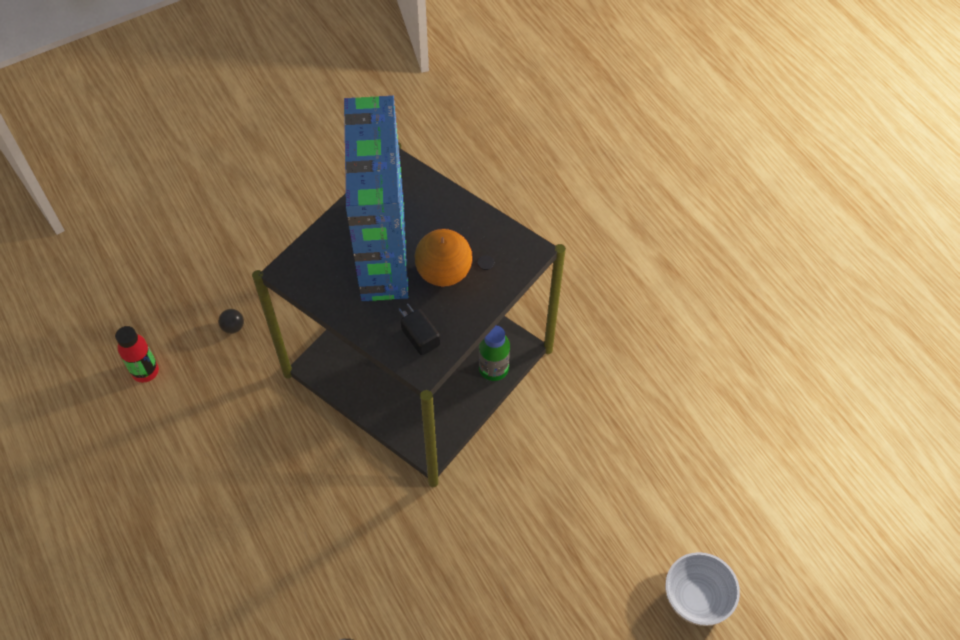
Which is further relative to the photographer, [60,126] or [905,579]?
[60,126]

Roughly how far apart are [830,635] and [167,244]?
118.8cm

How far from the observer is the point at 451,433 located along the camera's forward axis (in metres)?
1.598

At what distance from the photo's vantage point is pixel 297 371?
1.651 meters

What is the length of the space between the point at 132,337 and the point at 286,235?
340 mm

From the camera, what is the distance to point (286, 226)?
1814 mm

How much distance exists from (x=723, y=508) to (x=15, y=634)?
99.8 cm

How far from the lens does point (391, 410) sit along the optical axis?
63.67 inches

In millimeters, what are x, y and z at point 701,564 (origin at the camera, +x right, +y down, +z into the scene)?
(307, 339, 1493)

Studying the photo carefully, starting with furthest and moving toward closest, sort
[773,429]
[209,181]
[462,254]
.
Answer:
[209,181] → [773,429] → [462,254]

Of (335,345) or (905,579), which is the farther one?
(335,345)

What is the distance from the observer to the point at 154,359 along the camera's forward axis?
1649mm

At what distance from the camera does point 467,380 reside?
64.74 inches

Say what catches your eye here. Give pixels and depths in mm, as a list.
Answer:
- box (375, 197): 1241 mm
- ball (231, 321): 1674 mm

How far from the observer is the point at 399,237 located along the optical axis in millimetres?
1295

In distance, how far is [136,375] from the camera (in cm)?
163.9

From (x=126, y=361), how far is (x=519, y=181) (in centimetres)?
71.8

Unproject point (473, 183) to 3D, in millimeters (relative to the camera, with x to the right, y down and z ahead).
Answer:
(-11, -236, 1864)
